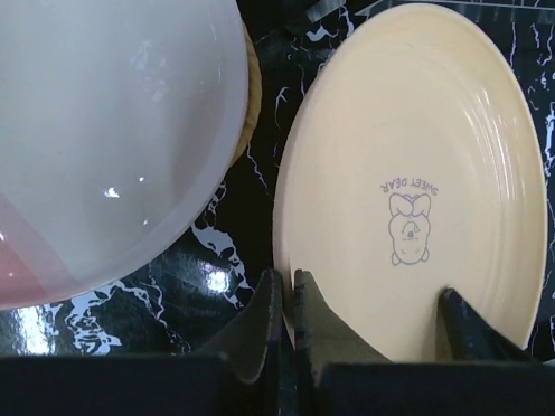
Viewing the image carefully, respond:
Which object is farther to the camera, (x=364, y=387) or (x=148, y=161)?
(x=148, y=161)

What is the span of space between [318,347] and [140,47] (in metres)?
0.166

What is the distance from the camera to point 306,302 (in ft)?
0.352

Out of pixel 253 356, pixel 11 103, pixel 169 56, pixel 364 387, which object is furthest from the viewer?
pixel 169 56

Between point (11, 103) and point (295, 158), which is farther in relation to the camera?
point (11, 103)

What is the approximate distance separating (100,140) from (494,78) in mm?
195

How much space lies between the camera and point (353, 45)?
0.166m

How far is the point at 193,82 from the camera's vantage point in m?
0.207

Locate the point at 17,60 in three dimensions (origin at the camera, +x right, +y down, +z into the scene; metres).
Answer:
(-0.104, -0.059, 0.180)

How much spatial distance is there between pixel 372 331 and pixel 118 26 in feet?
0.576

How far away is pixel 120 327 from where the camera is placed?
0.882 ft

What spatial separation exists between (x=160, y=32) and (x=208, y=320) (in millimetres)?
177

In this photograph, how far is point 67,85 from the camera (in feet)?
0.613

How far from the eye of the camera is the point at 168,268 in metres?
0.275

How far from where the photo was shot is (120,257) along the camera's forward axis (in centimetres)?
20.3

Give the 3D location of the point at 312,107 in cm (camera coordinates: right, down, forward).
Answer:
(1.3, -3.6, 15.9)

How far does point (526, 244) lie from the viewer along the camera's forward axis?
0.239m

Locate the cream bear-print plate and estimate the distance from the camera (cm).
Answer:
[420,173], 21.1 cm
